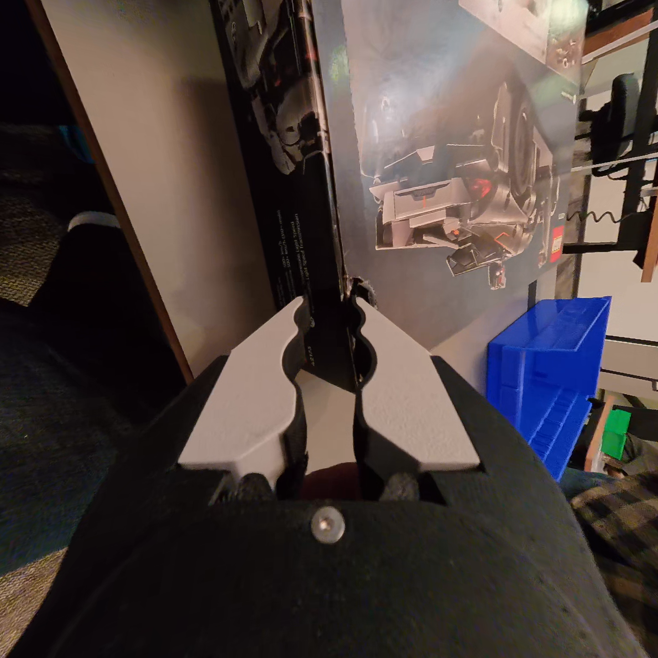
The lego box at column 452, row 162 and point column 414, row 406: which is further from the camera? The lego box at column 452, row 162.
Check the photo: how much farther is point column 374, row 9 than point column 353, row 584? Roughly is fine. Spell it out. Seventy-five millimetres.
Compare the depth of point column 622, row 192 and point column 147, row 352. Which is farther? Point column 622, row 192.
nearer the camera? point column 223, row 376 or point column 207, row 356 Point column 223, row 376.
